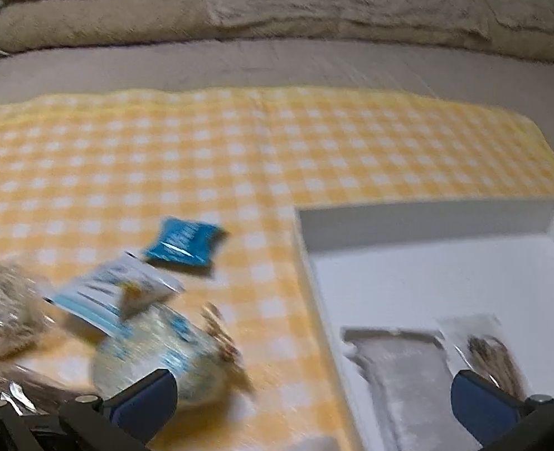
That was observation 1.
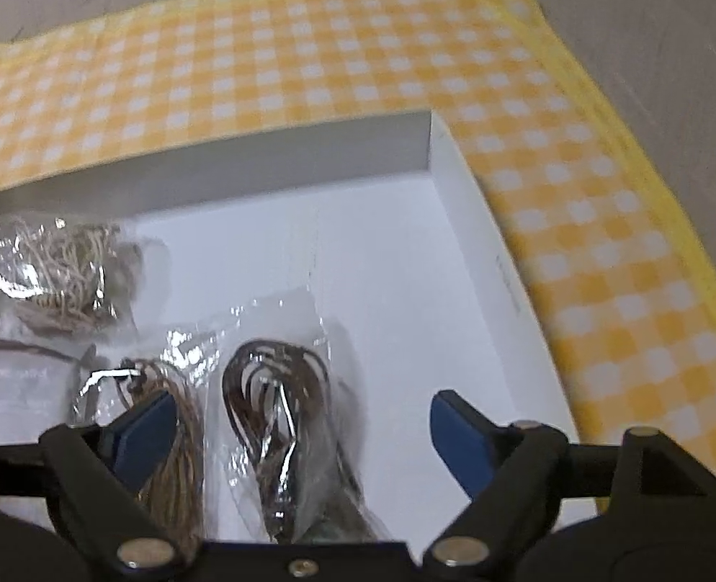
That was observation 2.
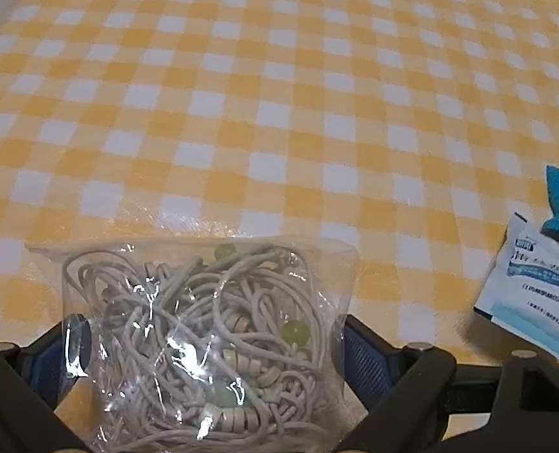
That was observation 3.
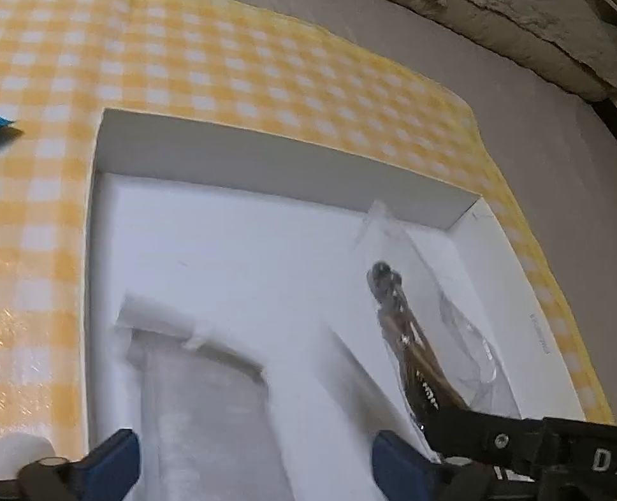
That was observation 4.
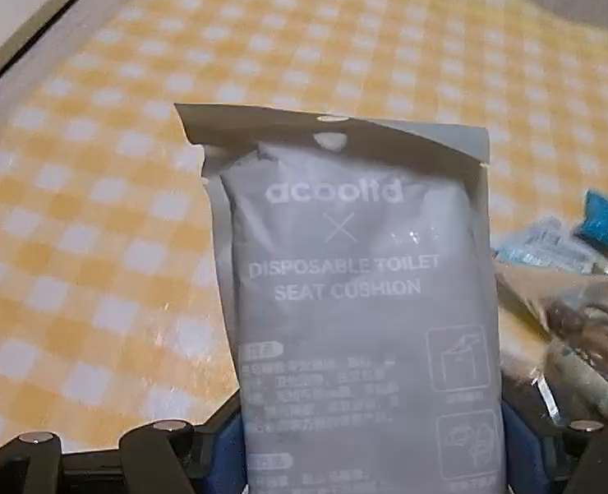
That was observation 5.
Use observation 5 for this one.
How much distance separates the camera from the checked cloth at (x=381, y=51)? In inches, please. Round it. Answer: 20 in
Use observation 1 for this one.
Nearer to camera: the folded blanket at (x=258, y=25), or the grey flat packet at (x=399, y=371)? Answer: The grey flat packet
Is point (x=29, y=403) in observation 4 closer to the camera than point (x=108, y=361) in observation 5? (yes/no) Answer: Yes
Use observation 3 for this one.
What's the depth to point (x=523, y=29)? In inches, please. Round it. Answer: 15 in
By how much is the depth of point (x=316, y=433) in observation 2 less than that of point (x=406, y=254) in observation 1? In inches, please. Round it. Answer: 6 in
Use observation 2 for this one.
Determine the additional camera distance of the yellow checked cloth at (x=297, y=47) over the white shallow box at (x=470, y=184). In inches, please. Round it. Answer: 7 in
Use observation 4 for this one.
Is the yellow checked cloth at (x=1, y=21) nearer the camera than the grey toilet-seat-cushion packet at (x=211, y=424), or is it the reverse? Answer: The grey toilet-seat-cushion packet
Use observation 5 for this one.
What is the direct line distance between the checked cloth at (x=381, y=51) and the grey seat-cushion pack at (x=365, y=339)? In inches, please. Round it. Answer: 17 in
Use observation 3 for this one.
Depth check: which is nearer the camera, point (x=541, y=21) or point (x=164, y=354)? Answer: Point (x=164, y=354)
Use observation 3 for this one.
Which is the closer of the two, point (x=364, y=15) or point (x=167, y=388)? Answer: Point (x=167, y=388)
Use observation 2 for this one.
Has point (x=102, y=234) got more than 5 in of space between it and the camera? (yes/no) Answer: Yes
